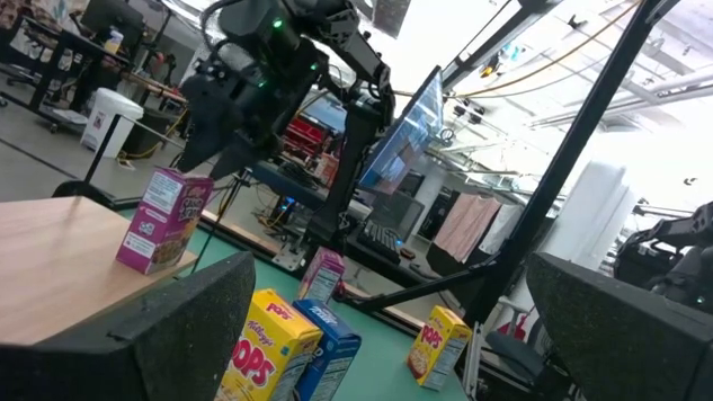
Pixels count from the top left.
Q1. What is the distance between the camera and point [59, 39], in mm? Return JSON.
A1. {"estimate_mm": 3259}

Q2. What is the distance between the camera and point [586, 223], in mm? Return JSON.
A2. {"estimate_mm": 3186}

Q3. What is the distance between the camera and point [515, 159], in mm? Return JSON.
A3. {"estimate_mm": 4401}

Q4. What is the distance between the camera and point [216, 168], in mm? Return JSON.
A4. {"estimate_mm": 474}

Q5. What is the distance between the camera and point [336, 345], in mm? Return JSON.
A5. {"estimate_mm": 340}

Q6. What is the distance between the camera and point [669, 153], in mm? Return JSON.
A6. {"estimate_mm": 3425}

